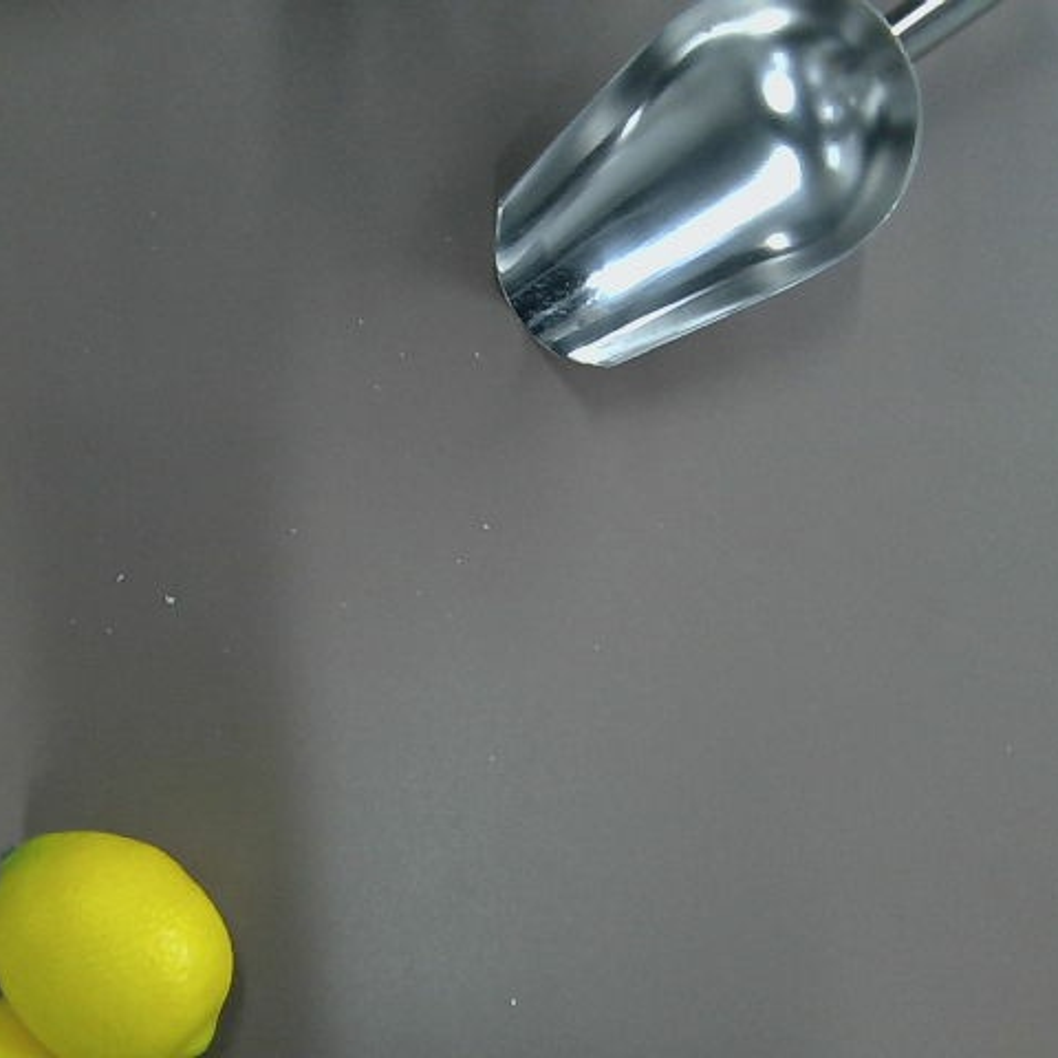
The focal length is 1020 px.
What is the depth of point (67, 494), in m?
0.37
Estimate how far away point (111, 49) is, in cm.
35.9
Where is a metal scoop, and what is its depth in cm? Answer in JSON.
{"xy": [748, 144], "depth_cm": 34.4}
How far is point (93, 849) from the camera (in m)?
0.34
